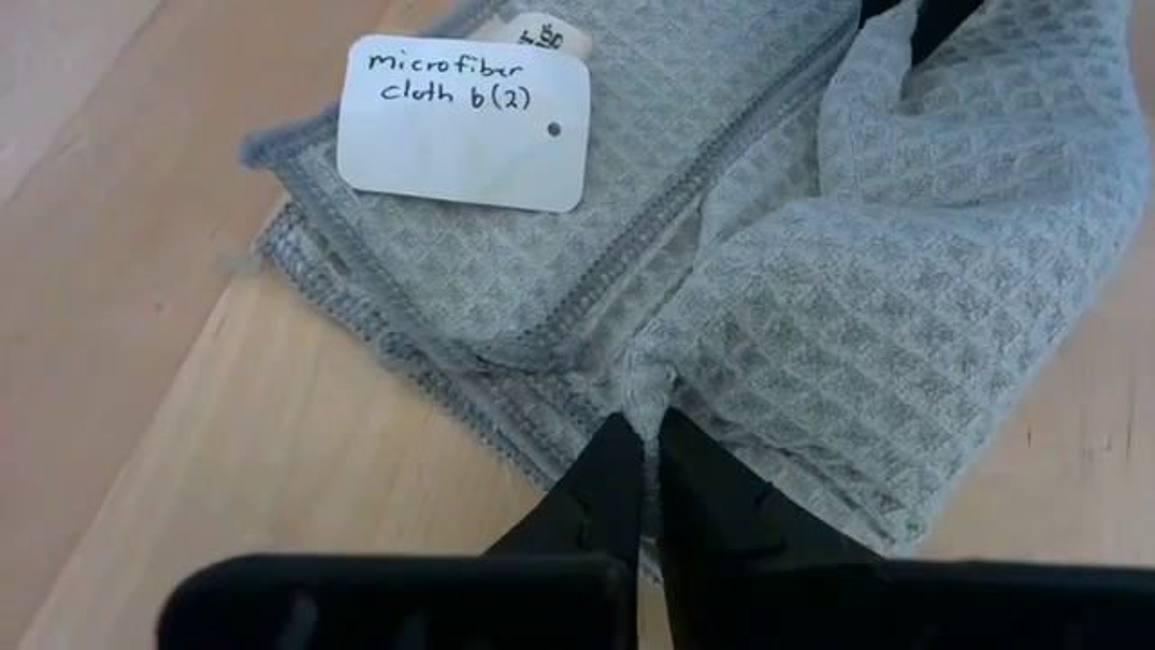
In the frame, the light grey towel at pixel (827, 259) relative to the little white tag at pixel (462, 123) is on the right.
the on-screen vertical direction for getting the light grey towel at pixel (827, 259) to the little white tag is up
